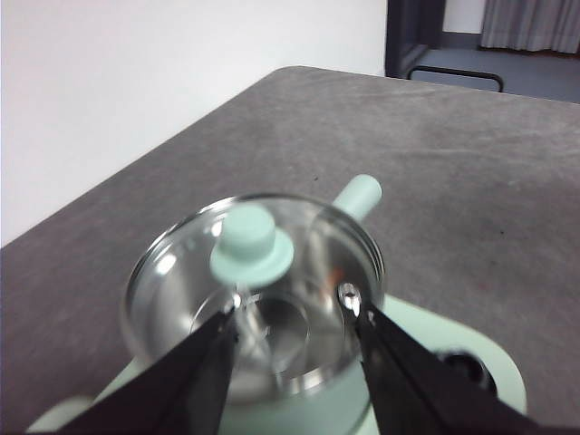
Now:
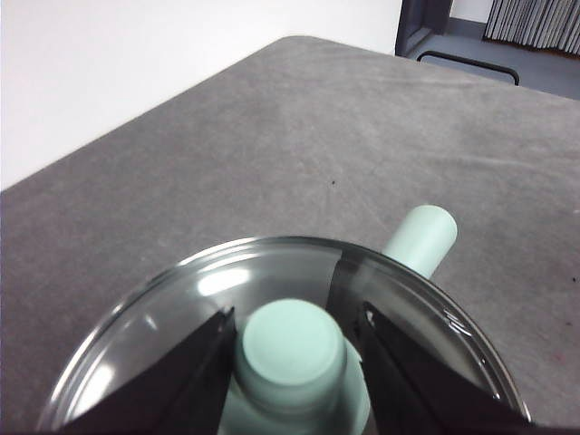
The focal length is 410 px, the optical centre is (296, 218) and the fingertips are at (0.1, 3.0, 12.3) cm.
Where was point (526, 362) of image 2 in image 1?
[457, 291]
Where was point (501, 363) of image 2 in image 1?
[378, 250]
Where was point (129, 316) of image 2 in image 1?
[170, 240]
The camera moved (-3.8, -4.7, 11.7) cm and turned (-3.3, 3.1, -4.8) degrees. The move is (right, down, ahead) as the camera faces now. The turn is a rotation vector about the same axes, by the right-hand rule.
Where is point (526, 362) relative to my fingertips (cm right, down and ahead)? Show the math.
In image 1: (457, 291)
Lens distortion: small
Without the rotation = (457, 291) rotated by (3.3, -3.1, 4.8) degrees = (425, 278)
Parallax in x = 425 − 526 = -101 px
Pixels from centre = 425 − 296 = 129 px
Depth = (focal length × move right − pixels from centre × move ahead) / parallax = (410 × (-3.8) − 129 × 11.7) / (-101) = (-1558 − 1509.3) / (-101) = -3067.3 / (-101) = 30.4 cm
Right of the camera ≈ 16.8 cm
Down from the camera ≈ 10.7 cm
From the fingertips = (right, down, depth) − fingertips = (16.8, 10.7, 30.4) − (0.1, 3.0, 12.3) = (16.7, 7.7, 18.1) cm
Would the fingertips close on that exact spot? no
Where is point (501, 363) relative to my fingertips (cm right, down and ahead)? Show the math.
In image 1: (378, 250)
Lens distortion: small
Without the rotation = (378, 250) rotated by (3.3, -3.1, 4.8) degrees = (353, 232)
Parallax in x = 353 − 501 = -148 px
Pixels from centre = 353 − 296 = 57 px
Depth = (focal length × move right − pixels from centre × move ahead) / parallax = (410 × (-3.8) − 57 × 11.7) / (-148) = (-1558 − 666.9) / (-148) = -2224.9 / (-148) = 15.0 cm
Right of the camera = (x − centre x) × depth / focal length = (501 − 296) × 15.0 / 410 = 7.5 cm
Down from the camera = (y − centre y) × depth / focal length = (363 − 218) × 15.0 / 410 = 5.3 cm
From the fingertips = (right, down, depth) − fingertips = (7.5, 5.3, 15.0) − (0.1, 3.0, 12.3) = (7.4, 2.3, 2.7) cm
Would the fingertips close on that exact spot? no
